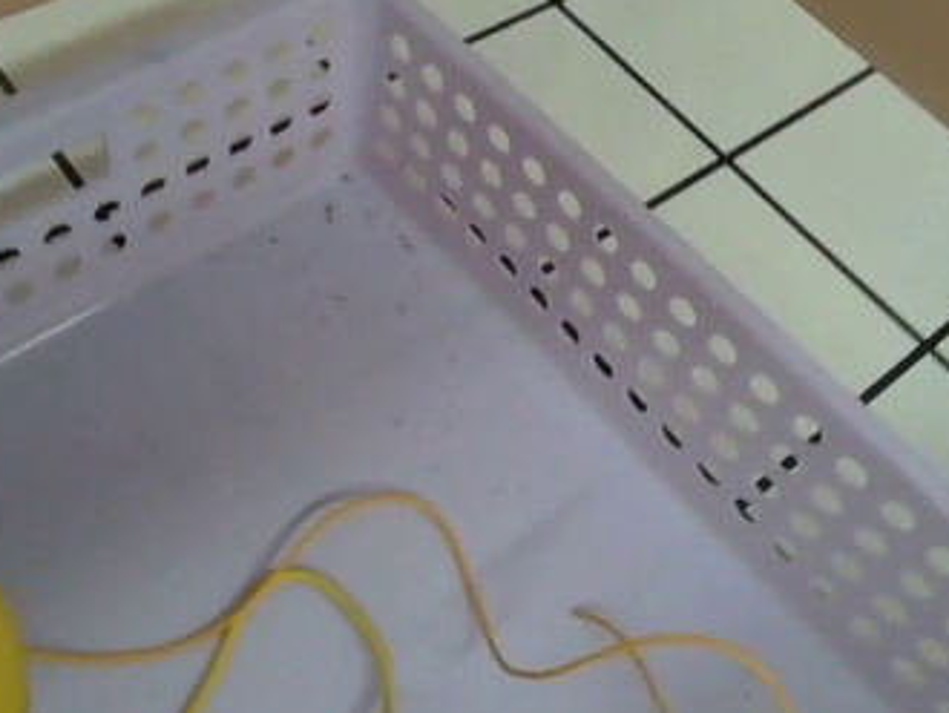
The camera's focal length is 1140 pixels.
Relative to the end effector, the purple basket at <613, 283> falls on the right.
The along-axis distance from the fingertips to the purple basket at <613, 283> works out to 21 centimetres.
